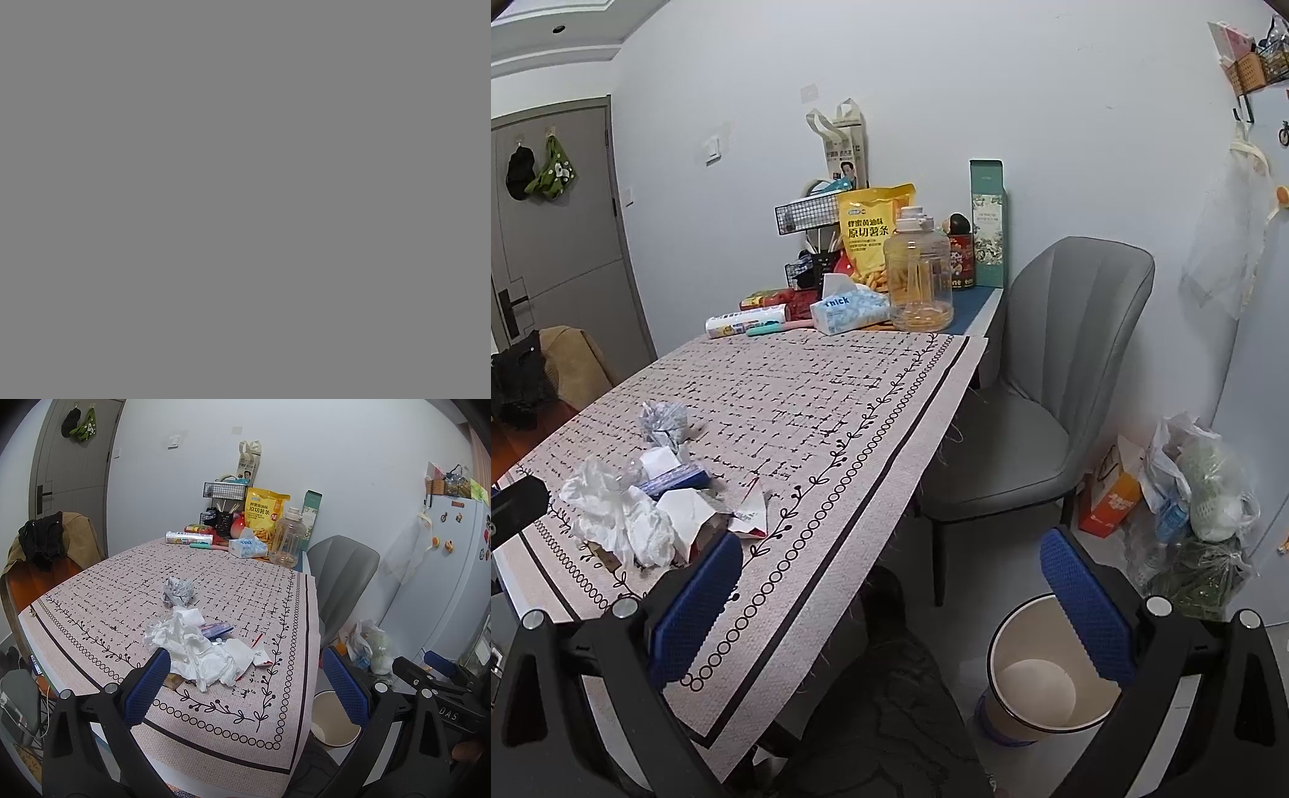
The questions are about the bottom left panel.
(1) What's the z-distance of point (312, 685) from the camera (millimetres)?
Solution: 272
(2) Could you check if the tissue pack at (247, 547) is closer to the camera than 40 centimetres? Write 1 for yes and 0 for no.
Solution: 0
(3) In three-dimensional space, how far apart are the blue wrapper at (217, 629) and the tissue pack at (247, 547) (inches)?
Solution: 18.5
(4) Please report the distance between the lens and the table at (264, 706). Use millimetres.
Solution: 229
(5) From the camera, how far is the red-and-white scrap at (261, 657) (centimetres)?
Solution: 30.0
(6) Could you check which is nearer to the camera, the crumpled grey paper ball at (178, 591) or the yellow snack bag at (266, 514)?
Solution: crumpled grey paper ball
